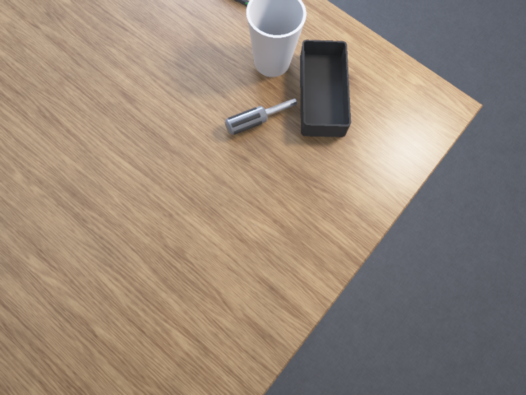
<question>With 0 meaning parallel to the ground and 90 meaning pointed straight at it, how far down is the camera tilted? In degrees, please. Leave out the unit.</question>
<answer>71</answer>
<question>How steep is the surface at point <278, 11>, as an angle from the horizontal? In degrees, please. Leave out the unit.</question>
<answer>84</answer>
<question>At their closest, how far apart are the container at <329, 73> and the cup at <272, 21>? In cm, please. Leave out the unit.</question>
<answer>1.1</answer>
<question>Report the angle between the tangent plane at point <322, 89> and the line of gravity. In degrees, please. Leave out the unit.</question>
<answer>90</answer>
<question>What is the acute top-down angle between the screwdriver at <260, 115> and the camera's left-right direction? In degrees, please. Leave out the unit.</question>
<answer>24</answer>
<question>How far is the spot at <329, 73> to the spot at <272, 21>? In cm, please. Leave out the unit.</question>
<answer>10.8</answer>
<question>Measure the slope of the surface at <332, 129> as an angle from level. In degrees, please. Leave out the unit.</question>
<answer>88</answer>
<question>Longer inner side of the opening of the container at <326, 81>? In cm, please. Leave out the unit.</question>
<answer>12.7</answer>
